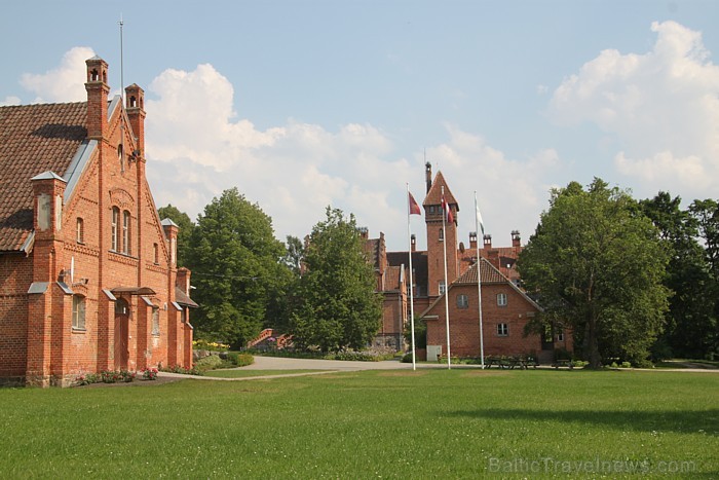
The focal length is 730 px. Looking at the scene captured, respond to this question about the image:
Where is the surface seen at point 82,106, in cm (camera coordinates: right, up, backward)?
(-1144, 552, -3030)

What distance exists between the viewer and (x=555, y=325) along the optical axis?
4859 centimetres

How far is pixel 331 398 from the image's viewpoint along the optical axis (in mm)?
20172

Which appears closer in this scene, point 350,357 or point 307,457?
point 307,457

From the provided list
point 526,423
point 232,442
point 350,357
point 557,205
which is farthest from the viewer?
point 350,357

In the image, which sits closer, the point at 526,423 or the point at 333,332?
the point at 526,423

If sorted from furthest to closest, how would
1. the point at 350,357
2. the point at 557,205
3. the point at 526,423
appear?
1. the point at 350,357
2. the point at 557,205
3. the point at 526,423

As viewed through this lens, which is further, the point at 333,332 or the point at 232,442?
the point at 333,332

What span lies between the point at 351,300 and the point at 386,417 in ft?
163

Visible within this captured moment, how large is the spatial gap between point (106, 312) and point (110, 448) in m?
18.4

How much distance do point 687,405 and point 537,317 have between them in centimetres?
2991

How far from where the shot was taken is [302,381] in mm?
28438

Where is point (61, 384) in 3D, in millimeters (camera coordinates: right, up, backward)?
(-10163, -4933, -24969)

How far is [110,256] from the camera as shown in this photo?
29562 millimetres

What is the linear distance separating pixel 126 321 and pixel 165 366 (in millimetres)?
4673

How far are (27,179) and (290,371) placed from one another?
17536 mm

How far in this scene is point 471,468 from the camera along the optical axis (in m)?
9.39

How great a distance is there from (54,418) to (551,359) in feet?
163

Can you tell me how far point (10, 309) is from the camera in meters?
25.2

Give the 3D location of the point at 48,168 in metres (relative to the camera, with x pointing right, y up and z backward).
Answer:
(-11.72, 2.71, -27.66)

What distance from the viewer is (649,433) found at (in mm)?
12578

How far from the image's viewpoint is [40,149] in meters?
28.5

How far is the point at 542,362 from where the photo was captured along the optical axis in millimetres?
58406
